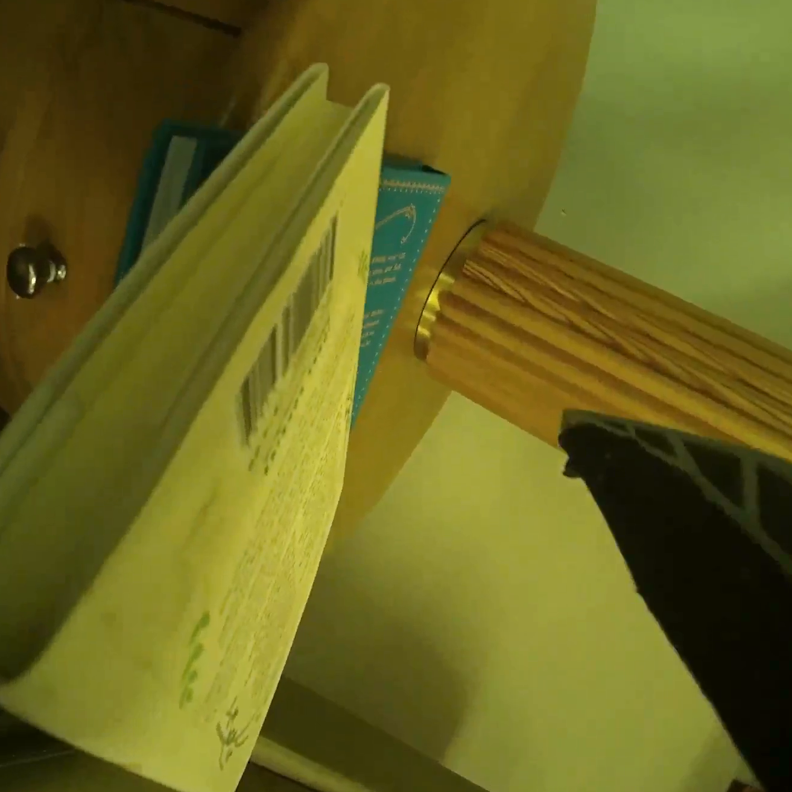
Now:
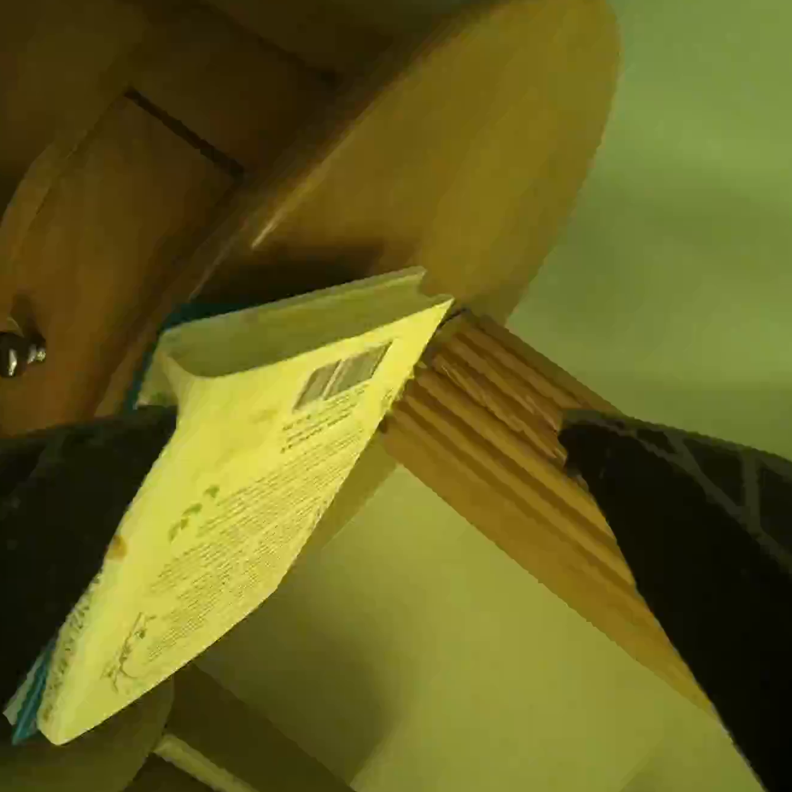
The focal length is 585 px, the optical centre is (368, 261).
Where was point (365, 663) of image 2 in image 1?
[435, 638]
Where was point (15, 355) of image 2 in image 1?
[34, 272]
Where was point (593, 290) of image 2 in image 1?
[604, 217]
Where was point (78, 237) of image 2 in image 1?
[80, 141]
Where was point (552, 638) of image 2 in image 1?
[619, 583]
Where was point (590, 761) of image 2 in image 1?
[679, 702]
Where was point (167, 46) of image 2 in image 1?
out of view
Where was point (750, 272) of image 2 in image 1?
[760, 163]
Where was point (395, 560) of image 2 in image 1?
[448, 530]
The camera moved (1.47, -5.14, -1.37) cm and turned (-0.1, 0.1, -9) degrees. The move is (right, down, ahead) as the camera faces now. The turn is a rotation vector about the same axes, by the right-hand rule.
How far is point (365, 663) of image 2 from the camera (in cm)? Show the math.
Match in image 1: (435, 638)
Lens distortion: too large to triangulate
Depth ≈ 98.9 cm
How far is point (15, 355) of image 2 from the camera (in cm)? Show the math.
Match in image 1: (34, 272)
Lens distortion: too large to triangulate
Depth ≈ 21.3 cm
